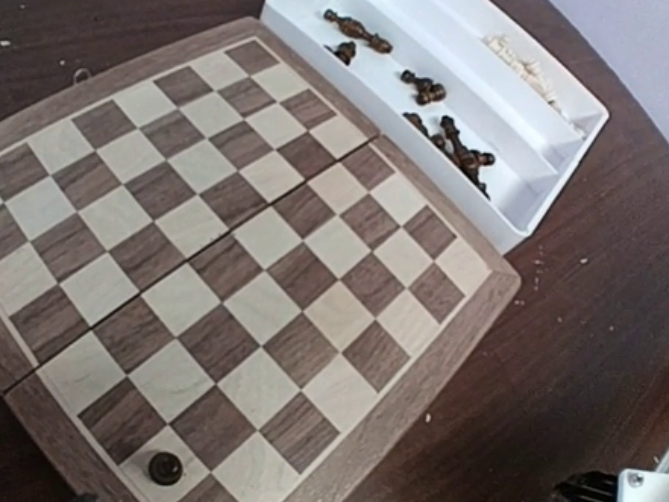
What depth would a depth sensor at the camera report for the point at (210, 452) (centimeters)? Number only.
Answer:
21.8
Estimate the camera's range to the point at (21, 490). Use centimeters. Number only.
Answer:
19.5
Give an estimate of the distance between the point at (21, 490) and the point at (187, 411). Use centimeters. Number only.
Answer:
9.5
